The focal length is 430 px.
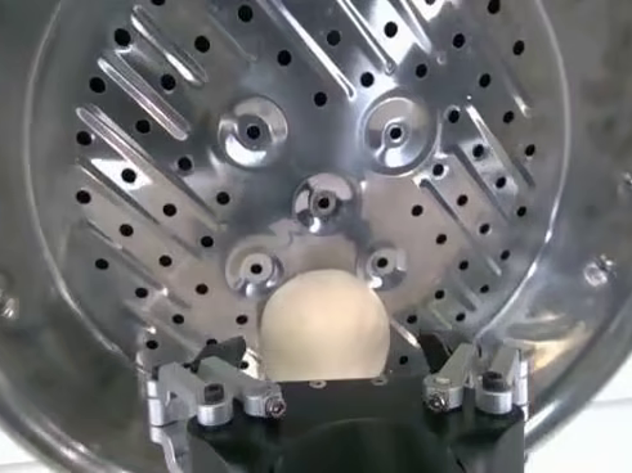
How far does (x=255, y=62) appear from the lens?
7.75 inches

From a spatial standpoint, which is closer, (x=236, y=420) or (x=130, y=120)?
(x=236, y=420)

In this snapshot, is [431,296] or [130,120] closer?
[130,120]

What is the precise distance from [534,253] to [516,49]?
0.384 feet

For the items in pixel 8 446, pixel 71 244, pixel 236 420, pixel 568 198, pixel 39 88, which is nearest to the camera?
pixel 236 420

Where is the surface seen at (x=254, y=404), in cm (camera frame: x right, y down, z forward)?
(-2.1, 5.7, 14.3)

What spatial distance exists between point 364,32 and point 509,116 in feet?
0.299

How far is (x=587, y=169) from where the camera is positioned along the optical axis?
0.221 meters

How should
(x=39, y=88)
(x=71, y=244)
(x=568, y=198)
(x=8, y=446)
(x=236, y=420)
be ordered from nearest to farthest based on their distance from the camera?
(x=236, y=420)
(x=39, y=88)
(x=71, y=244)
(x=568, y=198)
(x=8, y=446)

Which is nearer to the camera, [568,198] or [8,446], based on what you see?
[568,198]

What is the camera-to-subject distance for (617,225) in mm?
210

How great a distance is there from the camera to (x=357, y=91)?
0.210 m

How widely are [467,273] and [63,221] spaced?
224 mm

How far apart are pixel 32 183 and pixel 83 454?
0.120 m

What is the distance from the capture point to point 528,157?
0.235 meters

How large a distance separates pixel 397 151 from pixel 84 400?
0.196 m

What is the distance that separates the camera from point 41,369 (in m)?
0.180

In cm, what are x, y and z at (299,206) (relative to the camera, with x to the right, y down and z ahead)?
(-0.9, -1.6, 22.6)

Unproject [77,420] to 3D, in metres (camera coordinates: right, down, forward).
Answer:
(-0.105, 0.081, 0.182)

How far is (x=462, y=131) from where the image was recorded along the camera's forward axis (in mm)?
226

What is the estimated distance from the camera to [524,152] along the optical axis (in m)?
0.234

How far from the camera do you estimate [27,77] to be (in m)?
0.169

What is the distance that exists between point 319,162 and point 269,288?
0.076m
